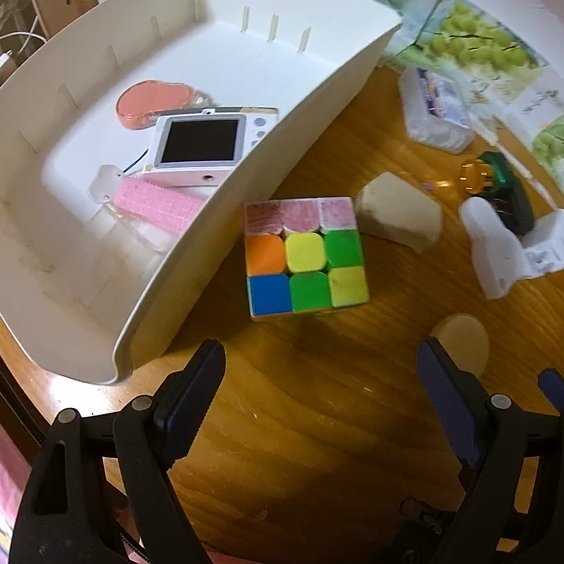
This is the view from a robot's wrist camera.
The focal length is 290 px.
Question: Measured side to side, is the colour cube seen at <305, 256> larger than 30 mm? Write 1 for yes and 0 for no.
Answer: 1

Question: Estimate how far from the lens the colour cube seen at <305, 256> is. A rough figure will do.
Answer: About 5 in.

